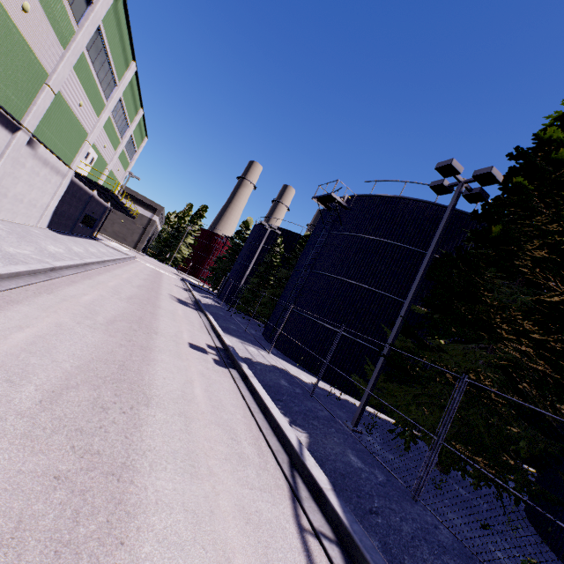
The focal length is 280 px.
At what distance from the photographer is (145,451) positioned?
13.5 ft

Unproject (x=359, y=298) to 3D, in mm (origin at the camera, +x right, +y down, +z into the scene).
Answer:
(4663, 975, 16859)

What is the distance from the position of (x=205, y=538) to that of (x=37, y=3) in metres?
19.1

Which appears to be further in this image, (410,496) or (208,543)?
(410,496)

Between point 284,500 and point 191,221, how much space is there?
222 ft

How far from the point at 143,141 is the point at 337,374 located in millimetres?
38271

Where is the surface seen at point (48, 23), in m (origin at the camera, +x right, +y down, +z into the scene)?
(-10.55, -11.66, 12.71)

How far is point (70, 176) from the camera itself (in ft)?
72.4

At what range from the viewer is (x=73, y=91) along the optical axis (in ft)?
56.2

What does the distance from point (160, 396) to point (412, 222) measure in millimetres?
16194

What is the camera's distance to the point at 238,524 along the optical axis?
365cm

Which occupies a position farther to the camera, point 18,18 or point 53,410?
point 18,18

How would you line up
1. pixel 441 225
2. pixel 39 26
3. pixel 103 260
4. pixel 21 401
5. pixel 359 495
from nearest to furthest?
pixel 21 401, pixel 359 495, pixel 441 225, pixel 39 26, pixel 103 260

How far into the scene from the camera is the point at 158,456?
416cm

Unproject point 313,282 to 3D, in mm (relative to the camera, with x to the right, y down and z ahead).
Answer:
(2170, 31, 19562)

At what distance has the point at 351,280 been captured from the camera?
1755 centimetres

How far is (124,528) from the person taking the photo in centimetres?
291

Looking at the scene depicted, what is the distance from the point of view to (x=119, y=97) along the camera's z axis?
75.6 ft

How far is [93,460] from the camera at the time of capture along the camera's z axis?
3.54 m

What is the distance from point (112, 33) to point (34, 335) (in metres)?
21.5

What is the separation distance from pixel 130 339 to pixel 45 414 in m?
4.49

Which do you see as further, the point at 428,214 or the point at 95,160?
the point at 95,160

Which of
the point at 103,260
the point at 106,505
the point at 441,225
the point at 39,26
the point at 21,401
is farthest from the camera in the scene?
the point at 103,260
